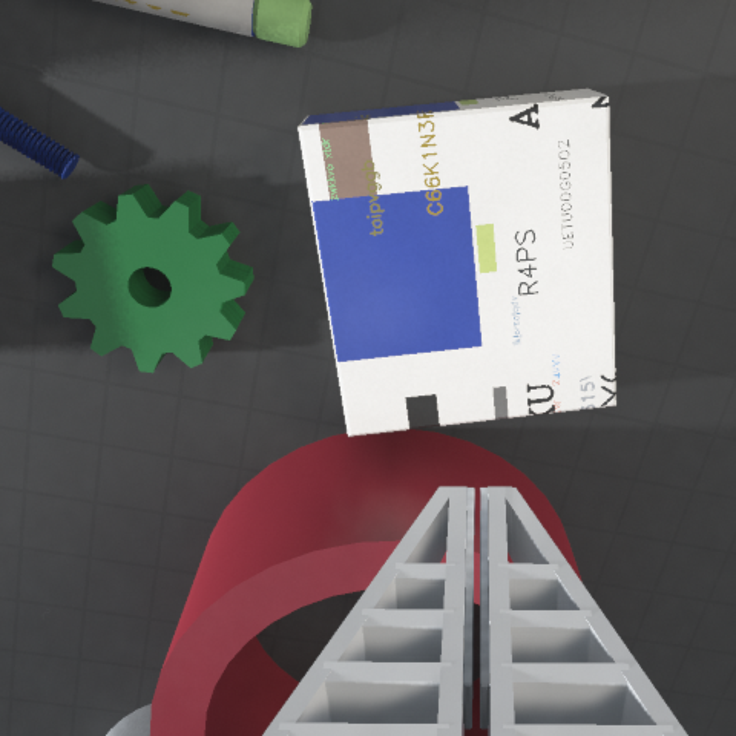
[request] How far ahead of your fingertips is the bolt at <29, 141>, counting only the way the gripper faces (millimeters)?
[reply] About 63 mm
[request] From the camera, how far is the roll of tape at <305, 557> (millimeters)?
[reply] About 160 mm
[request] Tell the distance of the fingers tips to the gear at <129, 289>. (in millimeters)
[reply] About 91 mm
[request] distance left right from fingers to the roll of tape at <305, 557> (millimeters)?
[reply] Left: 32 mm
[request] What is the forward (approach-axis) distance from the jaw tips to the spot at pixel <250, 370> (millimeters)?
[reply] About 61 mm
